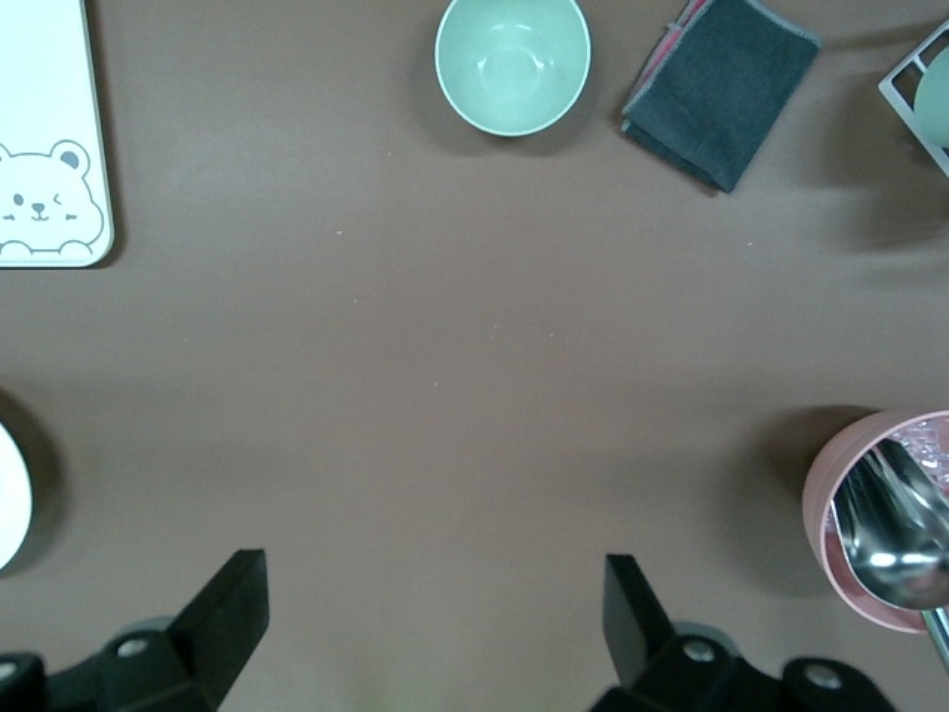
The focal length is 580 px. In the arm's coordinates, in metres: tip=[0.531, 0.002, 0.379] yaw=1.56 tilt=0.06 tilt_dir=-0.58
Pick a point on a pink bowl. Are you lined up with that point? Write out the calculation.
Pink bowl: pixel (848, 445)
Going straight down, the gripper lands at: (475, 354)
Gap right in the picture ≈ 0.314 m
Gap up in the picture ≈ -0.067 m
Picture right, in the arm's axes = (cos(yaw), sin(yaw)) = (cos(1.56), sin(1.56)) = (0.011, 1.000)
Picture up, in the arm's axes = (-sin(yaw), cos(yaw)) = (-1.000, 0.011)
Move = gap right × picture right + gap up × picture up = 0.314 × (0.011, 1.000) + (-0.067) × (-1.000, 0.011) = (0.070, 0.313) m
New position = tip + move = (0.531, 0.002) + (0.070, 0.313) = (0.601, 0.315) m
Length of the move = √(0.070² + 0.313²) = 0.321 m
Lined up (within 0.02 m)? 0.321 ≥ 0.02, so no
